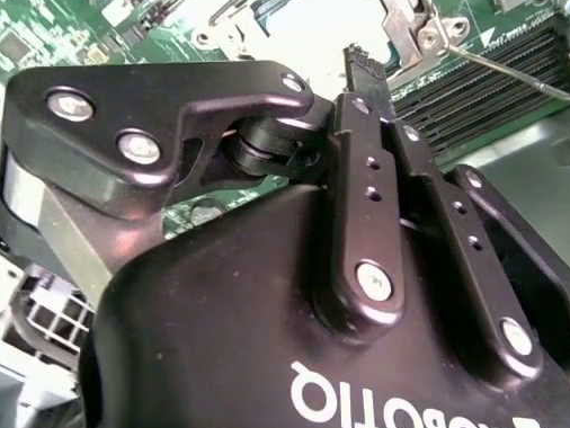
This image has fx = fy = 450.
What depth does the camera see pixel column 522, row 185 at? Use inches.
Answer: Looks like 7.9 in.
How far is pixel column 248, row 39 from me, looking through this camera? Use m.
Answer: 0.188 m or so.
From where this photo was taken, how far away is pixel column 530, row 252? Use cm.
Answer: About 9.3 cm.
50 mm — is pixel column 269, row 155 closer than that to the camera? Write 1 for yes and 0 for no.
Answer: 0
